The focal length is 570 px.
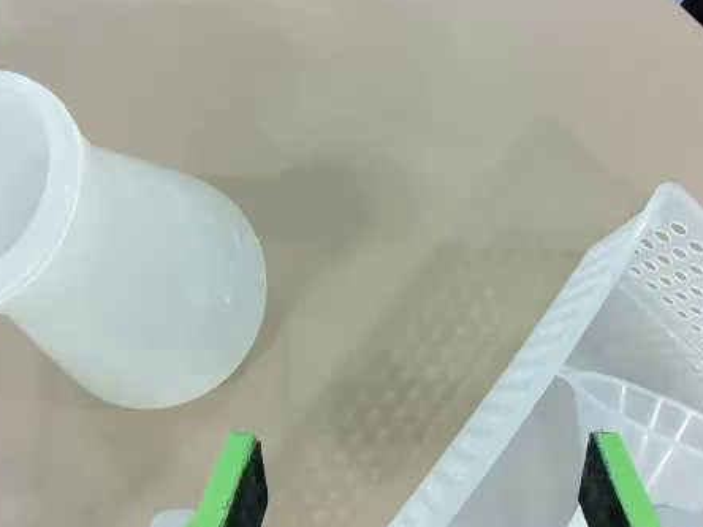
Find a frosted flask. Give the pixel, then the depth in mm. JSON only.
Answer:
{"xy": [91, 266], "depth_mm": 117}

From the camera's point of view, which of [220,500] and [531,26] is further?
[531,26]

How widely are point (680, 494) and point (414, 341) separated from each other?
176 millimetres

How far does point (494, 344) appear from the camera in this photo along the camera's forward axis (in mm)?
269

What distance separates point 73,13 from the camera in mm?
280

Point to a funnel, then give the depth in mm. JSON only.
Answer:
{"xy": [667, 428], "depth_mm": 268}

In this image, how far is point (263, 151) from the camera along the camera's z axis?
0.903 ft

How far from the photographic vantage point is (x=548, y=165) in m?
0.286

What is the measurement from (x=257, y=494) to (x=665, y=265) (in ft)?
0.702

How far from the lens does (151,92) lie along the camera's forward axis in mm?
276

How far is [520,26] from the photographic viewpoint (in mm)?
299

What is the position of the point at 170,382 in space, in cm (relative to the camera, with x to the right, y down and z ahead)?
(-7.3, 4.6, 21.8)

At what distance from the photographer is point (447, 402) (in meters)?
0.263

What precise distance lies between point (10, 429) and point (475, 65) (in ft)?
1.004

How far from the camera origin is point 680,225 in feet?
0.714

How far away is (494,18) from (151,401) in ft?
0.875

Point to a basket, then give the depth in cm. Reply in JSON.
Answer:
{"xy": [700, 274], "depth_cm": 23.1}

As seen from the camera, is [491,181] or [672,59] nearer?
[491,181]

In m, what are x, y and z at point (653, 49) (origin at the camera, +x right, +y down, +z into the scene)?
(0.184, -0.136, 0.306)

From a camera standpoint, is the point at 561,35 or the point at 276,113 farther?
the point at 561,35
